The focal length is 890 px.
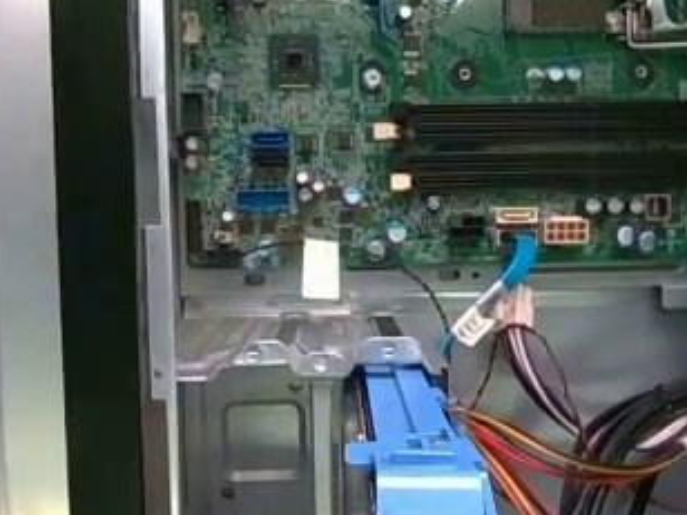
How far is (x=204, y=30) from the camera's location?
0.366 m

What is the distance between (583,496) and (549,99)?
6.37 inches

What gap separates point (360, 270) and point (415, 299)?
2.7 cm

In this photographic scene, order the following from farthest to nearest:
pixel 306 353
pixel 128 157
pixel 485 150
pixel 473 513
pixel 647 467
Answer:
pixel 485 150
pixel 647 467
pixel 306 353
pixel 128 157
pixel 473 513

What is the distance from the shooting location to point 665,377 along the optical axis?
1.277ft

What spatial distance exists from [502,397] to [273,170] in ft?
0.457

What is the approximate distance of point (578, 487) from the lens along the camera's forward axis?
334mm

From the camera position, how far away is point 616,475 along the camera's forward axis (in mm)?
321

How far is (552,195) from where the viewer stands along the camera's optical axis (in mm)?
369

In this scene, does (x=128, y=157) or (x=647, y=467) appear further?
(x=647, y=467)

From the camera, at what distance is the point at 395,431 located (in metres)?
0.178

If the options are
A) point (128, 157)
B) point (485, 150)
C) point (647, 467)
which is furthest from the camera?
point (485, 150)

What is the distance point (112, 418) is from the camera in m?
0.218

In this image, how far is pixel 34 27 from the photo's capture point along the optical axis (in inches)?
15.09

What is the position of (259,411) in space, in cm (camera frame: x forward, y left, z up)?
(39.0, 3.7, -6.8)

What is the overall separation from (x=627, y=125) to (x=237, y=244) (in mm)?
170

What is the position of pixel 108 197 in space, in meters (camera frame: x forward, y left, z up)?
(0.216, 0.057, 0.015)

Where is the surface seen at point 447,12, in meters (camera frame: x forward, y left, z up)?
(0.369, -0.043, 0.103)

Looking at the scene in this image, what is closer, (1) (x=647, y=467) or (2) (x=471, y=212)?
(1) (x=647, y=467)

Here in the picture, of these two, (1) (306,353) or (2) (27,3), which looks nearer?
(1) (306,353)

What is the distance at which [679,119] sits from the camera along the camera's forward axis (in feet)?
1.206

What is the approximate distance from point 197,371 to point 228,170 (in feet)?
0.478

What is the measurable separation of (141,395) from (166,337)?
0.051 feet
